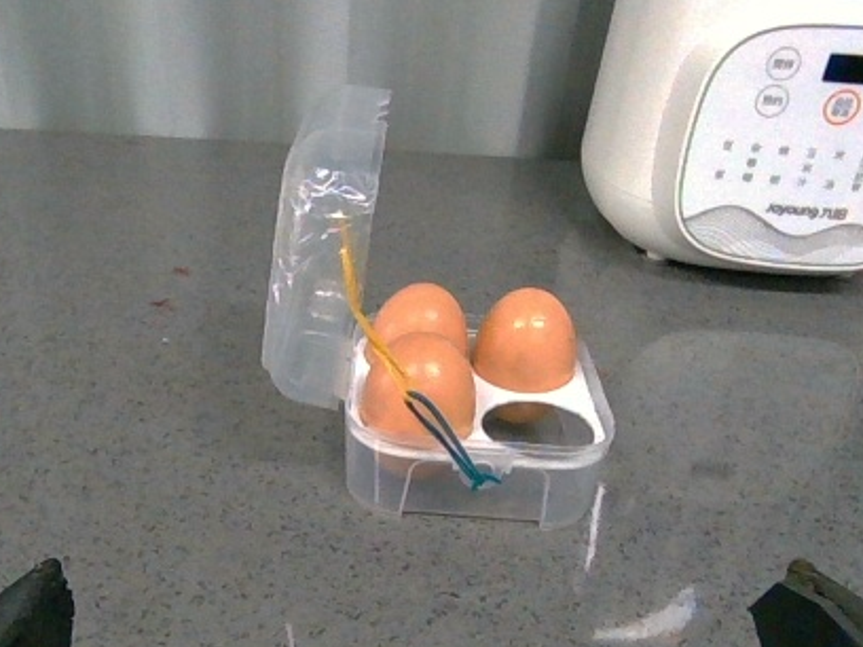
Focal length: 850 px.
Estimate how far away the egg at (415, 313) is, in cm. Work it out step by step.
Real size: about 3.4 cm
Endpoints: (383, 308), (466, 321)
Size in pixels = sqrt((466 - 383)^2 + (321 - 308)^2) = 84 px
Distance = focal length * real size / size in pixels = 850 * 3.4 / 84 = 34.4 cm
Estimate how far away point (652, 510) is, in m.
0.326
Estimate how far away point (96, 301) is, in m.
0.456
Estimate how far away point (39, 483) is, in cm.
32.0
